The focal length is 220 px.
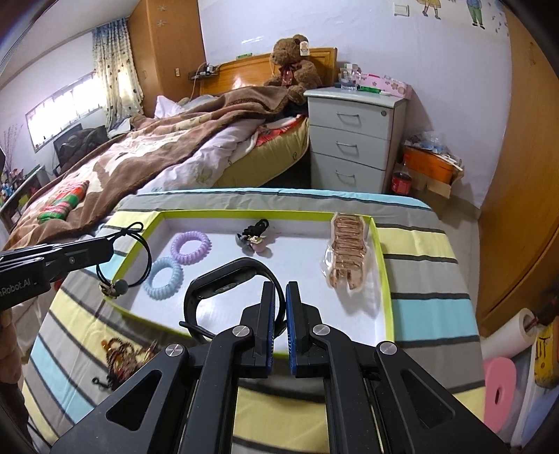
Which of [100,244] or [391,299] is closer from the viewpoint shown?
[100,244]

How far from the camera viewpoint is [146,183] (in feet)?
1.804

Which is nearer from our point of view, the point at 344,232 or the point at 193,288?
the point at 193,288

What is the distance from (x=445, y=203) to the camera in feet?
2.803

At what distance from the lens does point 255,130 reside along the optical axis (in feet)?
2.794

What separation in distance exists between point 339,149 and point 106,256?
95.6 centimetres

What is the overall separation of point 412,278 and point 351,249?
9.2 cm

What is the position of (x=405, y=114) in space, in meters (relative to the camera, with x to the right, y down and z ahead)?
(0.716, -0.675, 0.913)

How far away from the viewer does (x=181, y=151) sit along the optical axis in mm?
718

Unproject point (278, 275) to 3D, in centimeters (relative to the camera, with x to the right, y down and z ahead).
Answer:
(0.1, 4.2, 21.8)

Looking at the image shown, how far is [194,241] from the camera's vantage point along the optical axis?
26.5cm

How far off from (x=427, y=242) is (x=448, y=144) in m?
1.107

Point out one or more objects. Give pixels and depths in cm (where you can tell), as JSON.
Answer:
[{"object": "green-rimmed white tray", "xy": [382, 265], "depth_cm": 17.7}, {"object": "small charm", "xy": [118, 286]}, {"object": "black wristband", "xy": [227, 283], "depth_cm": 12.9}]

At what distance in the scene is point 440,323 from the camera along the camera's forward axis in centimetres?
15.1

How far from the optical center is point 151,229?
253 mm

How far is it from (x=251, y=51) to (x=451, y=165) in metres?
1.640

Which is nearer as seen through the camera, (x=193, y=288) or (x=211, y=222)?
(x=193, y=288)

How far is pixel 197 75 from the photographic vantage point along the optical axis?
152.6 centimetres
